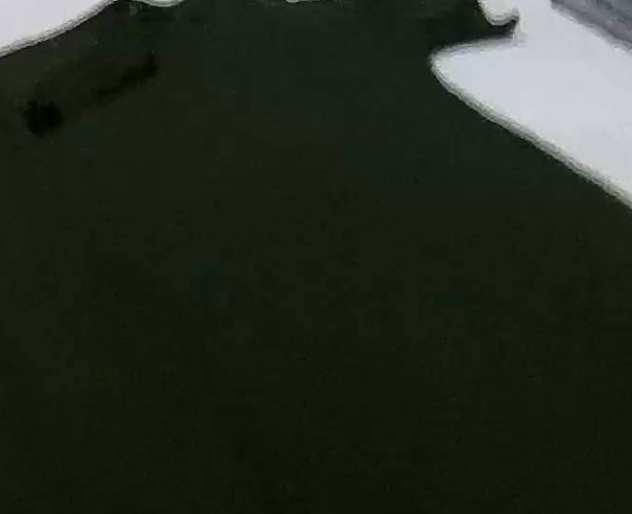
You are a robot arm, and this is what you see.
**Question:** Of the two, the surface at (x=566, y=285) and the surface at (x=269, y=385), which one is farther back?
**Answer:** The surface at (x=566, y=285).

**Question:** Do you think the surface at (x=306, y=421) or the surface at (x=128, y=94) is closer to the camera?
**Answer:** The surface at (x=306, y=421).

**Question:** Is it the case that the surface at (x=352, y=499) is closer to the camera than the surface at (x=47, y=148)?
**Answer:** Yes.

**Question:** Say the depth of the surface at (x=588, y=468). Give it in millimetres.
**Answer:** 185 mm.

